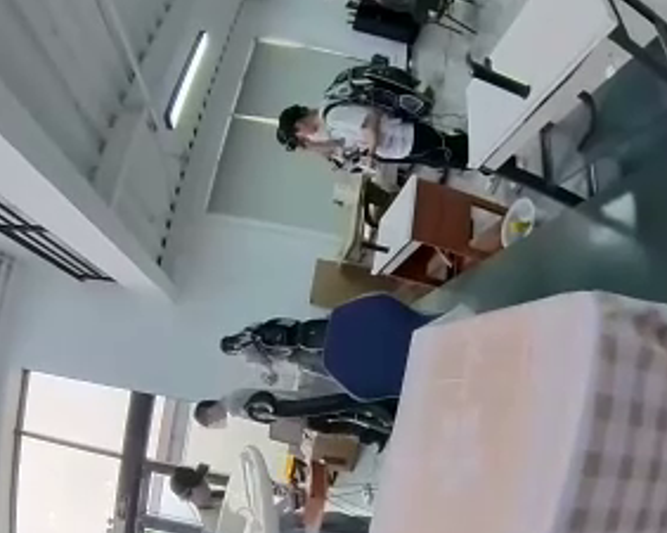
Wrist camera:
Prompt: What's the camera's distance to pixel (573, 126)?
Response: 1.26 m

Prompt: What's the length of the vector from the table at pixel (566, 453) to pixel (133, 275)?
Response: 3.42 m

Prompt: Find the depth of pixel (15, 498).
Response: 2.89 m

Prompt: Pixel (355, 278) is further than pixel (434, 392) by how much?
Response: 3.59 m

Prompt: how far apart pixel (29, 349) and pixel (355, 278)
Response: 4.12 m

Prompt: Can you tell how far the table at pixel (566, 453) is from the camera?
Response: 0.36 m

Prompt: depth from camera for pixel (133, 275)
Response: 3.04 m

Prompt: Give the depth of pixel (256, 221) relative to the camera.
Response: 4.47 m

